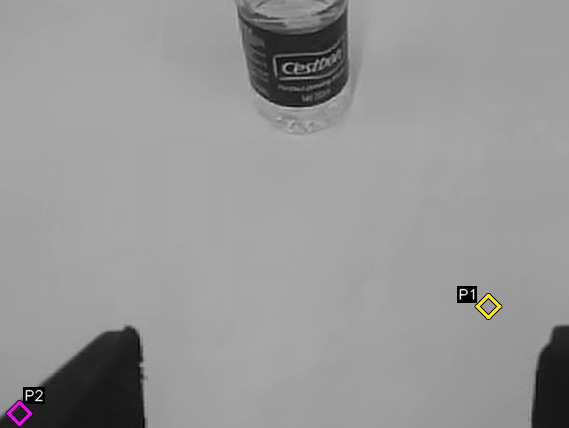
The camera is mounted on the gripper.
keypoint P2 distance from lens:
94mm
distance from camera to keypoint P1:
374mm
